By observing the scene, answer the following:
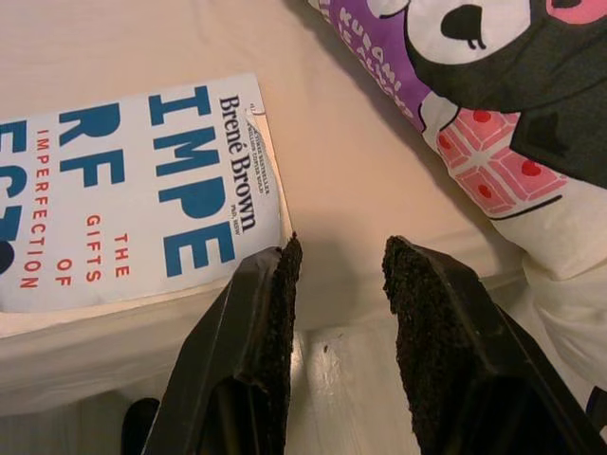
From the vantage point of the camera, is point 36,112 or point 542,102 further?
point 36,112

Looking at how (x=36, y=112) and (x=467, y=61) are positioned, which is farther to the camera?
(x=36, y=112)

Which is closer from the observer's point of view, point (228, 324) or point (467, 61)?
point (228, 324)

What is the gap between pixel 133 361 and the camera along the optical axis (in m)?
0.280

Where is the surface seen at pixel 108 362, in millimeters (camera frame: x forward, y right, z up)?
(273, -138, -99)

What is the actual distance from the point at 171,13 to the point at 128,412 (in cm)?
60.0

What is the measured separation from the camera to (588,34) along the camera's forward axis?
0.582 ft

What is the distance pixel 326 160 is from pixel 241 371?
226mm

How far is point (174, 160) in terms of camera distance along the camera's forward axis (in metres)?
0.249

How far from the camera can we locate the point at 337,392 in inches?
26.26

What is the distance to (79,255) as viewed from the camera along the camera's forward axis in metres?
0.223

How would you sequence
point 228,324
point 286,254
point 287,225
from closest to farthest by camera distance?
point 228,324 < point 286,254 < point 287,225

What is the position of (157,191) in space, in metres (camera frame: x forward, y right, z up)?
(0.239, -0.090, 0.020)

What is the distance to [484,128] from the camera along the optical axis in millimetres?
206

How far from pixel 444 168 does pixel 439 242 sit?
0.053m

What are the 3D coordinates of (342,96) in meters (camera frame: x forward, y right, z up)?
(0.283, 0.029, 0.094)

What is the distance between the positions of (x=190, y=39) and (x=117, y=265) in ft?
0.590

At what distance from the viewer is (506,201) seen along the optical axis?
0.729 ft

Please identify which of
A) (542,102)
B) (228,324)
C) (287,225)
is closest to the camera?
(228,324)

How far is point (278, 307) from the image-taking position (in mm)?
78

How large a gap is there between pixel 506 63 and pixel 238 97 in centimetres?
17.1

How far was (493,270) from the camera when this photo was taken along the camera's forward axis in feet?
0.959

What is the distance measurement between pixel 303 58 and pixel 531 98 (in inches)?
6.40
